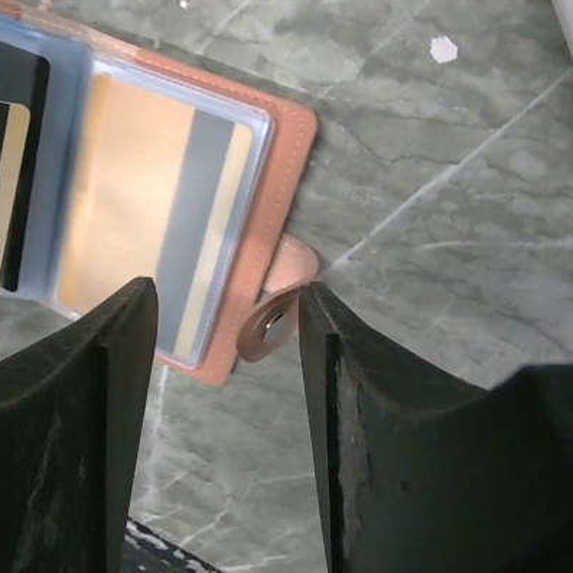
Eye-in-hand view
Give the along-axis distance from the fingertip plane to the card holder at [261, 259]. [millimeters] 24 millimeters or so.
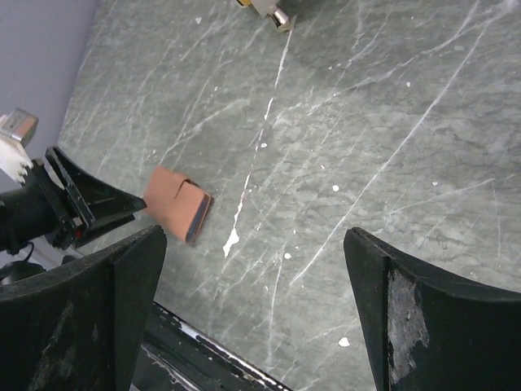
Give the along-axis distance from the fingertip plane to the card holder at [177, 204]. [millimeters] 186 millimeters or so.
